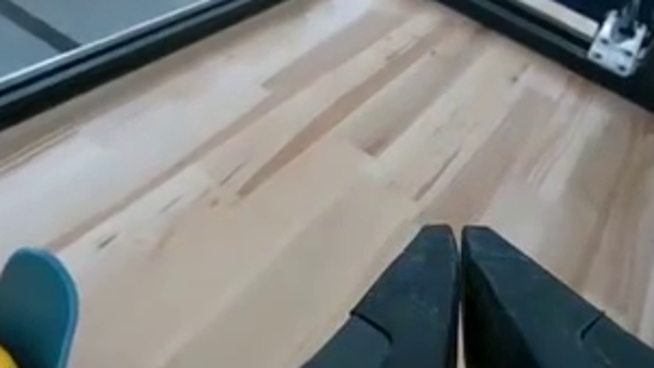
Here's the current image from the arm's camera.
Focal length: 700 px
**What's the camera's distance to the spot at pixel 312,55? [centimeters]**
Approximately 62.9 centimeters

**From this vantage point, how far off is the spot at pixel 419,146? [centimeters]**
Approximately 56.5 centimeters

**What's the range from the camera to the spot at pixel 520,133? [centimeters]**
Approximately 62.3 centimeters

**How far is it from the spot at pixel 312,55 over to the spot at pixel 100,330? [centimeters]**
Approximately 33.7 centimeters

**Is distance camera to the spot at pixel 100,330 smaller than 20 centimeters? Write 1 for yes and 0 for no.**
0

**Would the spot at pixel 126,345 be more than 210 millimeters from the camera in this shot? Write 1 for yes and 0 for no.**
1

